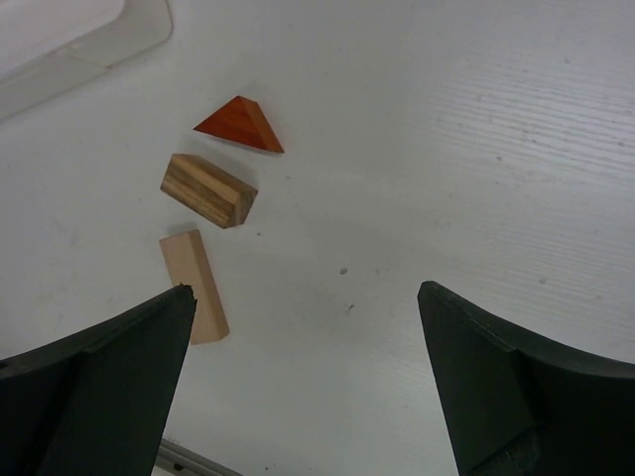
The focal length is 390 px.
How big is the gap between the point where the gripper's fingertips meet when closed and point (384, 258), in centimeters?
13.5

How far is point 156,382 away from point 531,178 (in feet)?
0.759

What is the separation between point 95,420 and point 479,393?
0.088 metres

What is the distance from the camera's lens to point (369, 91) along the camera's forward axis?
0.258 m

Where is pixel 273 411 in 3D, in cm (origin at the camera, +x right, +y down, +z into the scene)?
(-3.8, 14.0, 32.2)

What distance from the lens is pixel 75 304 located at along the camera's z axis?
1.197 feet

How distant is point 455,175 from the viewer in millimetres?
251

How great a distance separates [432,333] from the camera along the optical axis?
13.3 centimetres

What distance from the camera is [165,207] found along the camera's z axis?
12.54 inches

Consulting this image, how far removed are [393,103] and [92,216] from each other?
27.1cm

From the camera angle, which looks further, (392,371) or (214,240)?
(214,240)

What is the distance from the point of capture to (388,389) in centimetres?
28.9

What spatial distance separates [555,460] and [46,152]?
41.3 centimetres

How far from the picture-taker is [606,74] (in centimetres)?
21.9

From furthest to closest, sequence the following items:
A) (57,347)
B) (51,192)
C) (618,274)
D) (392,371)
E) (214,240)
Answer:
(51,192)
(214,240)
(392,371)
(618,274)
(57,347)

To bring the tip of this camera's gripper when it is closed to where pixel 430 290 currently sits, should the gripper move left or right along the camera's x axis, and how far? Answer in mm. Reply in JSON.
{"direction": "right", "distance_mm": 43}

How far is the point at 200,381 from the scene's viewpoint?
1.109 ft

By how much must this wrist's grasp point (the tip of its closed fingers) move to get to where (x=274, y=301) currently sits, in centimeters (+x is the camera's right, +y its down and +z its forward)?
(-3.0, 2.8, 15.5)

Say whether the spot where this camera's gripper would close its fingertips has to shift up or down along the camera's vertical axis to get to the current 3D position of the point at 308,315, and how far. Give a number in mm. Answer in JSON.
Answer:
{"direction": "down", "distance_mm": 38}

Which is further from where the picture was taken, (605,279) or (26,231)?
(26,231)

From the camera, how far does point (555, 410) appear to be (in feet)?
0.206

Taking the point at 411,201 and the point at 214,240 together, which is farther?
the point at 214,240

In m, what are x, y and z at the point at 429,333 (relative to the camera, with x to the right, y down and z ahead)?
(0.038, 0.032, 0.136)

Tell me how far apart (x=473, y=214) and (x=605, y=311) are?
0.099 metres

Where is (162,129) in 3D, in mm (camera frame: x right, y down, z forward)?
(-124, -88, 307)

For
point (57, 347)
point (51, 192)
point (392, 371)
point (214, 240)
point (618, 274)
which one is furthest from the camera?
point (51, 192)

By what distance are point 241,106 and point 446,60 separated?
0.133 meters
